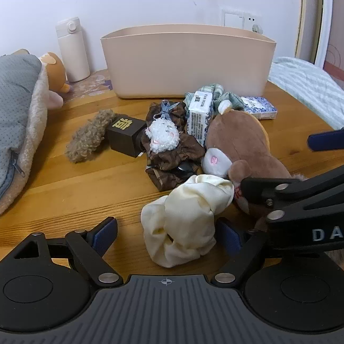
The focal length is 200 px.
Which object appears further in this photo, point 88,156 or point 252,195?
point 88,156

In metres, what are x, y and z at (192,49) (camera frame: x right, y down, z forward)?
(0.031, -0.180, 0.249)

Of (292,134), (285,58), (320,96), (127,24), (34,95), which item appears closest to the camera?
(34,95)

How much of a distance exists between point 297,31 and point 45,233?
1011mm

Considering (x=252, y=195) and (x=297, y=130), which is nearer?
(x=252, y=195)

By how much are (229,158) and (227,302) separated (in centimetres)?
12.5

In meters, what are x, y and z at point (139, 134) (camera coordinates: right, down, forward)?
(-0.036, -0.041, 0.216)

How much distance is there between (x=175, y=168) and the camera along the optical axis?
0.603ft

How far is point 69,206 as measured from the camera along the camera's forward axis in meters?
0.183

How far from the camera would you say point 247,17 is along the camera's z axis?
48.3cm

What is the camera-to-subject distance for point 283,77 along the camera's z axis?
43.4 centimetres

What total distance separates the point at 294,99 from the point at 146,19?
0.446 metres

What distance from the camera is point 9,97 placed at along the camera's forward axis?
0.172 meters

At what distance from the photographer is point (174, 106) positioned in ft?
0.798

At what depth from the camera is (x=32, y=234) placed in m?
0.082

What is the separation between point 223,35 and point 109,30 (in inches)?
14.77

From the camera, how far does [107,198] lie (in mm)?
190
